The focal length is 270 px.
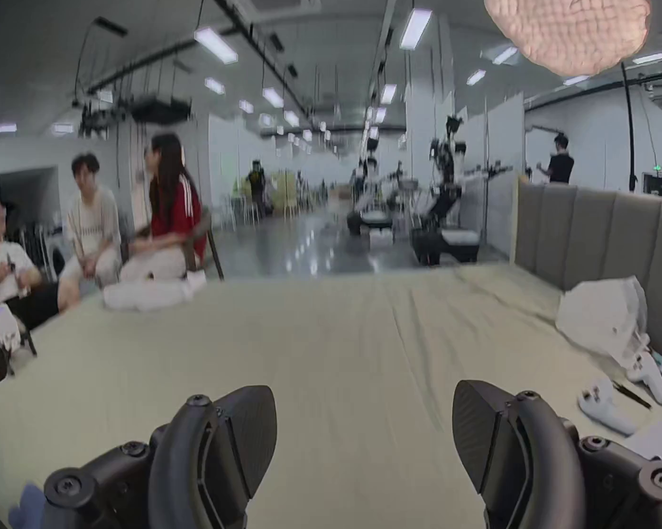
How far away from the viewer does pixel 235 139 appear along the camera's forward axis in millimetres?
6793

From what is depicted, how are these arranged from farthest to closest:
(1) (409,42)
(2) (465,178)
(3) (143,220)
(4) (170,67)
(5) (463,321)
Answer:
1. (3) (143,220)
2. (4) (170,67)
3. (1) (409,42)
4. (2) (465,178)
5. (5) (463,321)

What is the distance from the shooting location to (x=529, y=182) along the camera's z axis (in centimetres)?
82.3

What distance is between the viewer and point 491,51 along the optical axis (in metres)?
4.57

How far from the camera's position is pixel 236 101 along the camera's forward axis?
6.44 metres

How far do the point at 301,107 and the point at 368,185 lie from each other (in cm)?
451.9

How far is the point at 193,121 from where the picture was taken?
19.375ft

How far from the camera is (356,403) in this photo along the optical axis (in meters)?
0.40

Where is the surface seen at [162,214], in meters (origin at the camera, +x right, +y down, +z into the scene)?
(-0.931, -0.266, 1.296)

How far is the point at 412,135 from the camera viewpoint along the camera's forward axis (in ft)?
17.21

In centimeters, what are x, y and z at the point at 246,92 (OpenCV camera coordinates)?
(-246.2, -466.7, 628.6)

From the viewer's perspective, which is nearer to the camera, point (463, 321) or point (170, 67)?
point (463, 321)

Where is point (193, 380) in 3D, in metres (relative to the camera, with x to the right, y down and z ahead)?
(-0.281, 0.226, 0.468)

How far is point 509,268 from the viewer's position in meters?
0.91

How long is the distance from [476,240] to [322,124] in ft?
19.86

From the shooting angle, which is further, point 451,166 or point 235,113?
point 235,113

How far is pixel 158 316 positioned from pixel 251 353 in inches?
16.88

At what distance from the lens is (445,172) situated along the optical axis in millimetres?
2389

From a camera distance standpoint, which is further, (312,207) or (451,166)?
(312,207)

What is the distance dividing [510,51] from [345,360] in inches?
323.06

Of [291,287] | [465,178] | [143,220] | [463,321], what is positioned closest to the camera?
[463,321]

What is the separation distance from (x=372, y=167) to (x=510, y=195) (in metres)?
2.08

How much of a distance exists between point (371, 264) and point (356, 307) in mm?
2124
